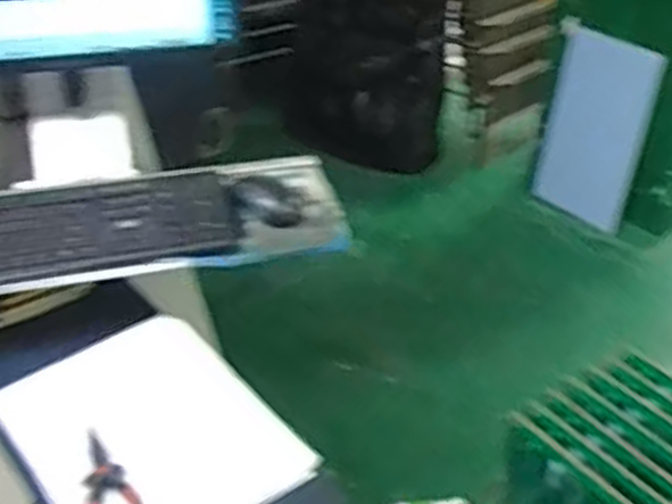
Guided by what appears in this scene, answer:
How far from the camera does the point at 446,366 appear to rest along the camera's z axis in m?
2.405

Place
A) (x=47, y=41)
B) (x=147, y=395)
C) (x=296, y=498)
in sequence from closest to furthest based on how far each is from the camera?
(x=296, y=498)
(x=147, y=395)
(x=47, y=41)

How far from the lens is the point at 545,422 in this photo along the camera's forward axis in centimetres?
85.2

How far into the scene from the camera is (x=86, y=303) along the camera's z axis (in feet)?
3.670

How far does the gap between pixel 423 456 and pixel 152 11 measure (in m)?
1.229

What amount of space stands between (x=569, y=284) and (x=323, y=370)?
742 mm

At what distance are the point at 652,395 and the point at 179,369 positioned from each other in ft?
1.692

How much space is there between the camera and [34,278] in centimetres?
99.8

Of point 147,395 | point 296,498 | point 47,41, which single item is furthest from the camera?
point 47,41

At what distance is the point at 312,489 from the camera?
865 millimetres

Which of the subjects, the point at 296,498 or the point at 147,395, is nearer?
the point at 296,498

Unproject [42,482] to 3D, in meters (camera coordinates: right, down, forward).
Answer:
(-0.277, 0.218, 0.875)

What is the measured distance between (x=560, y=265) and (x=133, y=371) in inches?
68.16

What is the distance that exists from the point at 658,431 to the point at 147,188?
0.652 meters

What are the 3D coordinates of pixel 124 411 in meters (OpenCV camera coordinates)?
(-0.220, 0.165, 0.953)

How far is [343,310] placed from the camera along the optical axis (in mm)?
2575

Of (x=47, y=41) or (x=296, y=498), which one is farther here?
(x=47, y=41)

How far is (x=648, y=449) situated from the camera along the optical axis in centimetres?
83.4

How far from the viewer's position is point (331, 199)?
1151mm

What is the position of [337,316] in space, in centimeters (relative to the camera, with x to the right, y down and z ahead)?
(0.8, 18.5, 256.4)

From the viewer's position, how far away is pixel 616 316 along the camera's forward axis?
2.424 metres

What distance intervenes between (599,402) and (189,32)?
25.98 inches
